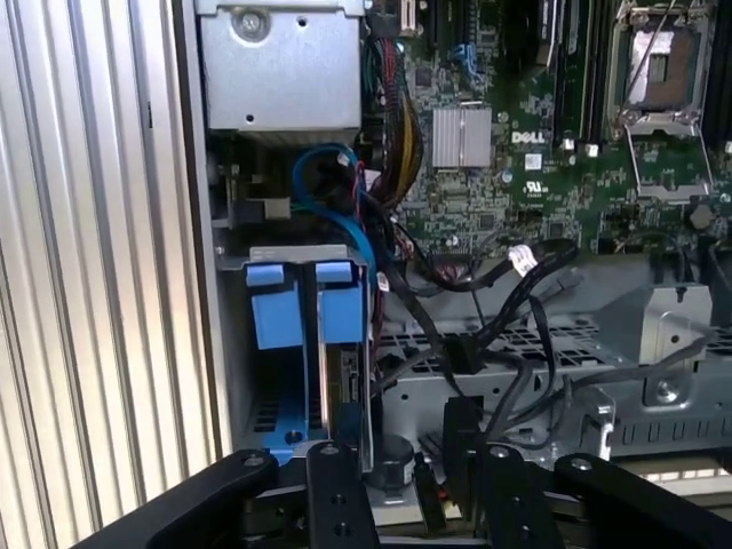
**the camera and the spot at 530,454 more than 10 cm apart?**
yes

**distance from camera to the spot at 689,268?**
38.7 cm

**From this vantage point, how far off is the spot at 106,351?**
36.9 cm

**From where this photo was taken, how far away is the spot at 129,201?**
34.7 cm

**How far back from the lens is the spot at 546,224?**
35.9 cm

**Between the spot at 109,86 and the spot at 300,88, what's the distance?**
22.7 cm

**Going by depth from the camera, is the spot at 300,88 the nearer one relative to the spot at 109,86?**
yes

